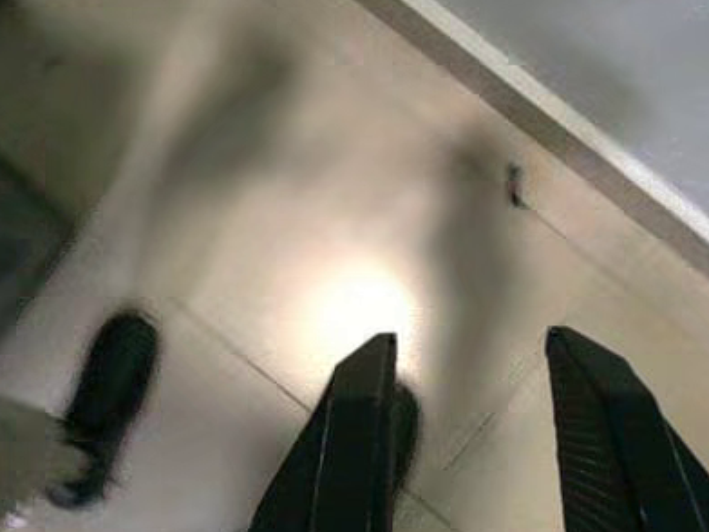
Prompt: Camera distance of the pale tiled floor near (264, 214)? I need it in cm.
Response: 72.5 cm

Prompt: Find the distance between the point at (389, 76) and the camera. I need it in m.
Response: 0.716 m

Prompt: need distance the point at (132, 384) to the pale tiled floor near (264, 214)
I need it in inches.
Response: 8.0 in

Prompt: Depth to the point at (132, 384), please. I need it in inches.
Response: 27.1 in

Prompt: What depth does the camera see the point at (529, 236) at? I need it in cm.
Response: 70.8 cm

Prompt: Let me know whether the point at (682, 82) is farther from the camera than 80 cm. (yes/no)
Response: no

